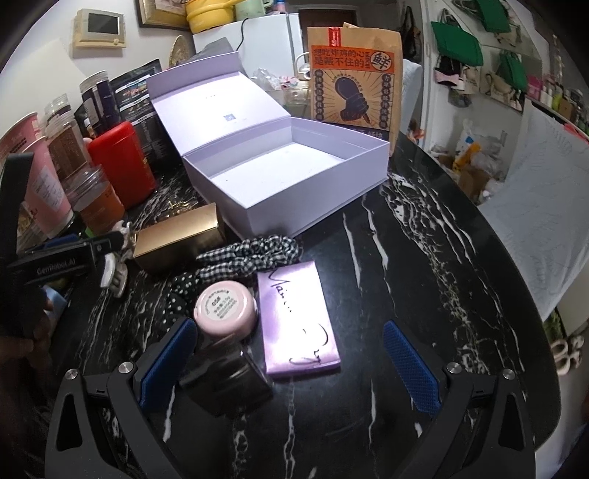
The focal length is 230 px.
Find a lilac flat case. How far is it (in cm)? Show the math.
Location: (296, 320)
Opposite edges: (261, 327), (328, 313)
Apparent span = √((328 − 261)² + (327 − 313)²) = 68 px
Actual span ≈ 4.9 cm
Distance from the camera = focal length × actual span ÷ apparent span = 230 × 4.9 ÷ 68 = 16.6 cm
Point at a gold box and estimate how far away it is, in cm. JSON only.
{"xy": [180, 240], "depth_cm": 20.0}
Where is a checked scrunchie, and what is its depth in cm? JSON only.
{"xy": [250, 254], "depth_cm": 19.3}
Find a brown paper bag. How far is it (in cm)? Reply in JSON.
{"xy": [350, 77], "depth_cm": 27.6}
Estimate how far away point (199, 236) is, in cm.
20.4
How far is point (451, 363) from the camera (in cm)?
6.3
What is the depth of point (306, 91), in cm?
43.2
